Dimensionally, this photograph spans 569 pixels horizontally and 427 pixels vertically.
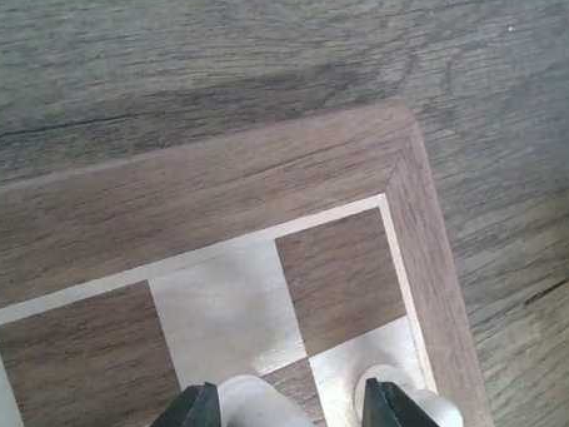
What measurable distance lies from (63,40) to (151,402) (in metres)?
0.092

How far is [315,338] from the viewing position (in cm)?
12.0

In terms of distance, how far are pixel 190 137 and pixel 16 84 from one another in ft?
0.144

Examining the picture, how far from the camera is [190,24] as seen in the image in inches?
5.49

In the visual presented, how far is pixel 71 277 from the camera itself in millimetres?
100

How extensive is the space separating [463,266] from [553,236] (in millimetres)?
48

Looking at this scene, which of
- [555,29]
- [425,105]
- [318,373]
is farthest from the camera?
[555,29]

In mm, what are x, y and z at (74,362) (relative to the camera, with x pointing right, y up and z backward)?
(-43, -30, -99)

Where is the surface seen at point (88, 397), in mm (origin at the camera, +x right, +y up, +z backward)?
(-40, -38, -99)

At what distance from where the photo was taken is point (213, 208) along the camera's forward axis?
0.112 m

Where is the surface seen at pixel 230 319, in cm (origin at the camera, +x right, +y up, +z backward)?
(-1.2, -2.4, -11.2)

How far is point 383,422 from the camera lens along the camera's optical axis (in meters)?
0.076

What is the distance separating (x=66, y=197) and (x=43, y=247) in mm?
11

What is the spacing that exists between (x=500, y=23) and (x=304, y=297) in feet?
0.452

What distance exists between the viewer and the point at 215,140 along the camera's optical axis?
0.375ft

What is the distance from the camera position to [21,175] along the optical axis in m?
0.120

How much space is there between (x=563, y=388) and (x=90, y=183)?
0.188 metres

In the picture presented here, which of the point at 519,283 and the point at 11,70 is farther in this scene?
the point at 519,283

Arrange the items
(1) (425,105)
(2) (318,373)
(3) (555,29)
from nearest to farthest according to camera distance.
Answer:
(2) (318,373) → (1) (425,105) → (3) (555,29)

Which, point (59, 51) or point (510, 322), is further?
point (510, 322)

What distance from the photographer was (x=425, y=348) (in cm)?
13.2

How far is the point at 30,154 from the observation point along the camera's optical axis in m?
0.121
